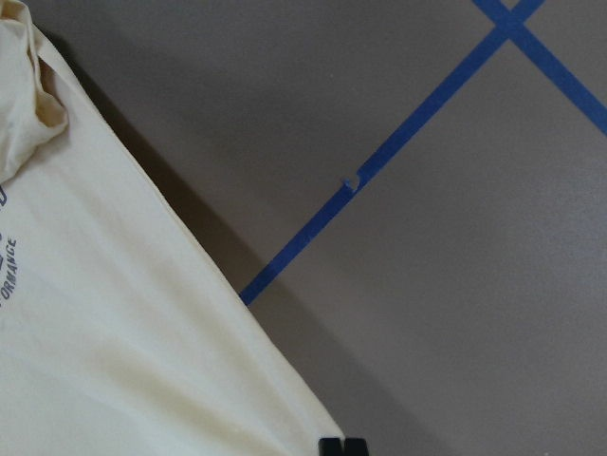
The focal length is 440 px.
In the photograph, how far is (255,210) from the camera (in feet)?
0.956

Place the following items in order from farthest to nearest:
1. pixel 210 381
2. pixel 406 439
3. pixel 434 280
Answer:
pixel 406 439 > pixel 434 280 > pixel 210 381

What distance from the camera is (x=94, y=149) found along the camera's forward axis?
0.285 meters

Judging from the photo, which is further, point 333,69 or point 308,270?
point 308,270

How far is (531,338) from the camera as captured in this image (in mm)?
281

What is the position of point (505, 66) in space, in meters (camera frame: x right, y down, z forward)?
(0.115, -0.091, 0.250)

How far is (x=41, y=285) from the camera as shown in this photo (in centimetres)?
30.4

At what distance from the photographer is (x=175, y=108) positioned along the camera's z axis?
285 mm

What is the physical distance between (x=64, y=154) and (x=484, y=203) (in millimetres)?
274

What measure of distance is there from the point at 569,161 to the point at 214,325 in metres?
0.221

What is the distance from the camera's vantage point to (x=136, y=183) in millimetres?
266

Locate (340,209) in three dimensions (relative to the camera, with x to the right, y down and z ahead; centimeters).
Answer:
(2.3, -1.1, 28.2)

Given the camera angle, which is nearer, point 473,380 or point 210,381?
point 210,381

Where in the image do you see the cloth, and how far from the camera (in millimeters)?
(113,361), 270 millimeters

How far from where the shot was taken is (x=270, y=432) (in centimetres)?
20.5

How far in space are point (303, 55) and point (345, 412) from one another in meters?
0.243

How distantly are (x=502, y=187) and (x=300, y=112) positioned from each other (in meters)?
0.131

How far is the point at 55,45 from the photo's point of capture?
0.287 meters
